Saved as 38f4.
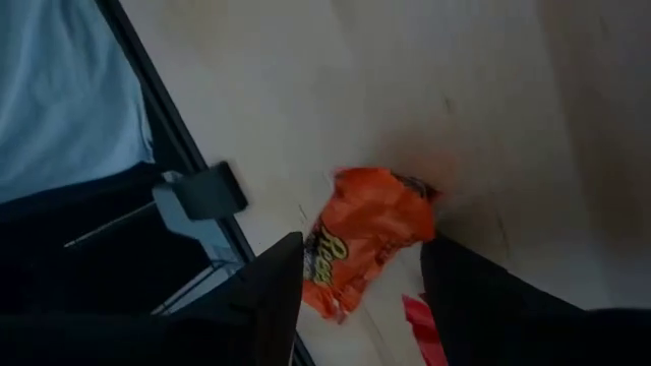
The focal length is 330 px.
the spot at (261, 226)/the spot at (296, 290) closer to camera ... the spot at (296, 290)
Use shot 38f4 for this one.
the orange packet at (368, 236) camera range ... 9.4 cm
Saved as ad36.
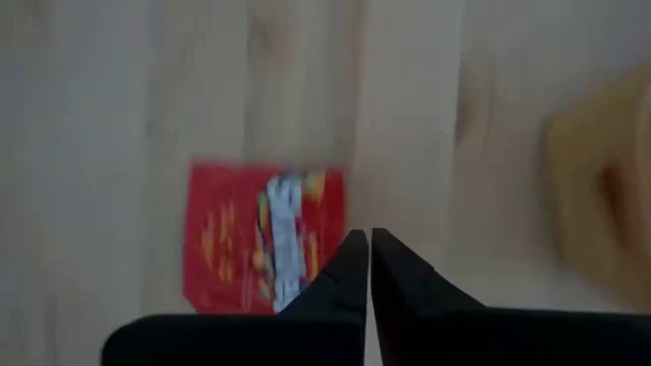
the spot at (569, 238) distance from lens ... 14.1 cm
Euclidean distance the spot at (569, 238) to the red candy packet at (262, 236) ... 13.1 cm
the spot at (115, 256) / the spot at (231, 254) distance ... 6.0 cm
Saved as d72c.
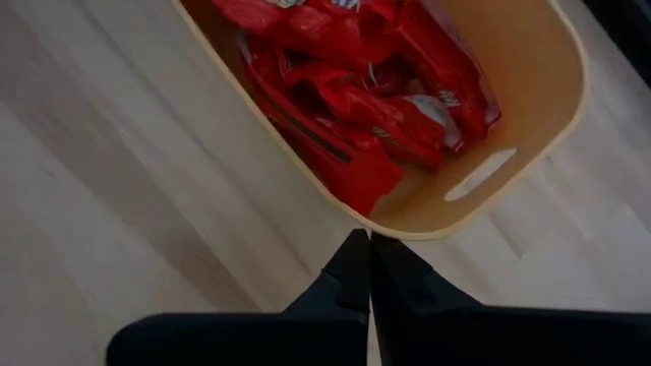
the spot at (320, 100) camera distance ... 13.0 cm
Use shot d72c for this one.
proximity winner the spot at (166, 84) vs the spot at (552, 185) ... the spot at (166, 84)
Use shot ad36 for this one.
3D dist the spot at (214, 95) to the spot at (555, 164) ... 15.1 cm
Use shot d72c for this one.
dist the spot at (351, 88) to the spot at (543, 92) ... 7.2 cm
